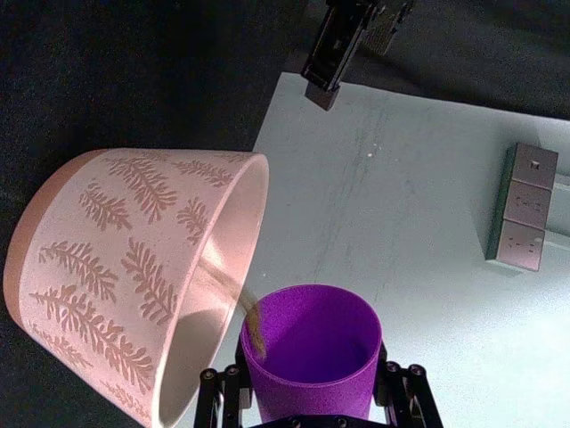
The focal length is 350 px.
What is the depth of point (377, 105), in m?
0.818
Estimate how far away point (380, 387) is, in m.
0.140
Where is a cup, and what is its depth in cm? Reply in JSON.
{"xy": [312, 349], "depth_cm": 16.4}
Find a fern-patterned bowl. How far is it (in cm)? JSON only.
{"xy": [117, 268], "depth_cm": 12.0}
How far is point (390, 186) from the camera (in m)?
0.778
